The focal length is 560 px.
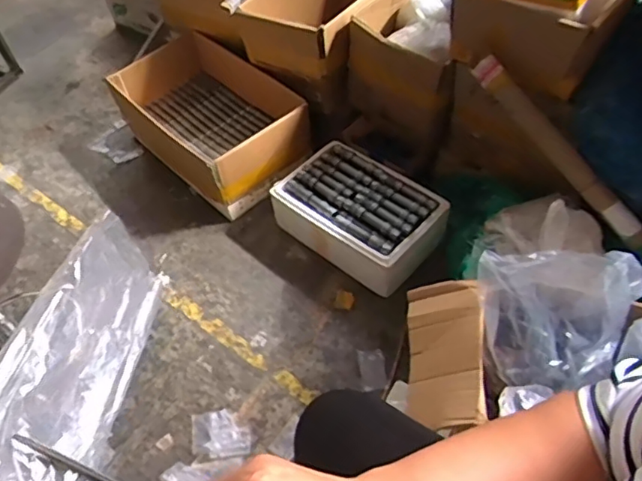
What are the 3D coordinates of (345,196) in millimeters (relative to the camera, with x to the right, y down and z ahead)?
(58, -105, 1333)

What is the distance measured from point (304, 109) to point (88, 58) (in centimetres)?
104.8

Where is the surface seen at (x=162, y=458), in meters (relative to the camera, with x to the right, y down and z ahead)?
(-0.335, 0.460, 1.178)

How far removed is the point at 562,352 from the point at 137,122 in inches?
48.48

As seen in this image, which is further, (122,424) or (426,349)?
(122,424)

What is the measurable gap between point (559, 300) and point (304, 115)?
0.82 metres

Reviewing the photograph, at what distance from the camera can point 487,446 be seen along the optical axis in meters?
0.33

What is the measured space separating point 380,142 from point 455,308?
22.71 inches

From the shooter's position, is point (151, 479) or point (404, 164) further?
point (404, 164)

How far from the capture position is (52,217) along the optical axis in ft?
5.23

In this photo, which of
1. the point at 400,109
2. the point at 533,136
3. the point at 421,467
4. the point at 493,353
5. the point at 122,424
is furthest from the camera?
the point at 400,109

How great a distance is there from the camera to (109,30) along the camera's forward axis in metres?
2.12

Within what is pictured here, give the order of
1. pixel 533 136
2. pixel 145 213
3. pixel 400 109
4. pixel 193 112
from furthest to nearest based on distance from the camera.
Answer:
pixel 193 112 → pixel 145 213 → pixel 400 109 → pixel 533 136

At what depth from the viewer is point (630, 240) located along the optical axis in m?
1.06

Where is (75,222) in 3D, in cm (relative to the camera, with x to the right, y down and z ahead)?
(-68.8, -5.1, 156.3)

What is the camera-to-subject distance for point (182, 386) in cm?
126.8

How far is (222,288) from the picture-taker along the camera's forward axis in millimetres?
1402

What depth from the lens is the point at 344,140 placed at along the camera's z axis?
58.23 inches

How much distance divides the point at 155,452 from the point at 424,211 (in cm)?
78.9

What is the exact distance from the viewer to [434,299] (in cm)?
103.9

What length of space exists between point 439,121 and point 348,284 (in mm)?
438

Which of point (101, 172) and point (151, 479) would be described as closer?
point (151, 479)

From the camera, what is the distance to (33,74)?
78.30 inches
